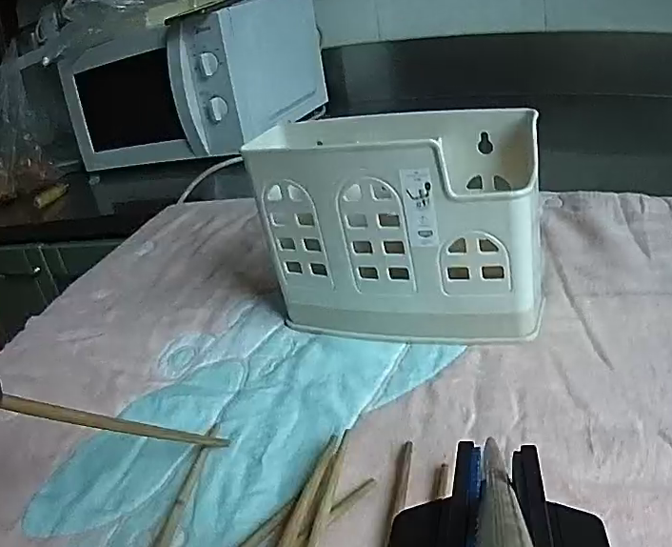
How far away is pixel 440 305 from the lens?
0.386 m

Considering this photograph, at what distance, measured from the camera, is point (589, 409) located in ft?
1.010

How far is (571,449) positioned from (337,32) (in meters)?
1.062

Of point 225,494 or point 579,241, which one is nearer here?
point 225,494

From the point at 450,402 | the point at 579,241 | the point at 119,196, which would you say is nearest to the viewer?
the point at 450,402

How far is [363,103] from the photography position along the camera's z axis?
115.7 centimetres

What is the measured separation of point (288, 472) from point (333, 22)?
3.396 ft

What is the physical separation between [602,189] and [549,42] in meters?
0.521

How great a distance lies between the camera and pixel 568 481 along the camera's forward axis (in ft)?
0.875

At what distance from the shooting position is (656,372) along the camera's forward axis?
0.318 meters

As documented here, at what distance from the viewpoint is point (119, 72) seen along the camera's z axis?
983 mm

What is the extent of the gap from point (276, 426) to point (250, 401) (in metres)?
0.034

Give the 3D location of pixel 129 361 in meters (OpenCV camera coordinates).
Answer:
(-0.176, 0.069, 0.469)

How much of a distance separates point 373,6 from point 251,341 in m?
0.879

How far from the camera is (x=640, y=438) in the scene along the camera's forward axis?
0.278 metres

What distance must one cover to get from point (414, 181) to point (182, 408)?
0.726 feet

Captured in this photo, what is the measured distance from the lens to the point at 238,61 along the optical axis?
0.891 metres

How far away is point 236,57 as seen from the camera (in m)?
0.887

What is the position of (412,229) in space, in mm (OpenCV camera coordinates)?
(47, -28, 363)

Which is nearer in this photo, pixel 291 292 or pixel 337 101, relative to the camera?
pixel 291 292

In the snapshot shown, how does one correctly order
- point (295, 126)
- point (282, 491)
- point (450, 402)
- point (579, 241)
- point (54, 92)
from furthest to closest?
point (54, 92) > point (579, 241) > point (295, 126) > point (450, 402) > point (282, 491)

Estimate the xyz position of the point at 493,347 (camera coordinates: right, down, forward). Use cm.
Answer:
(10.4, 4.9, 37.8)

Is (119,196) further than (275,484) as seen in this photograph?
Yes
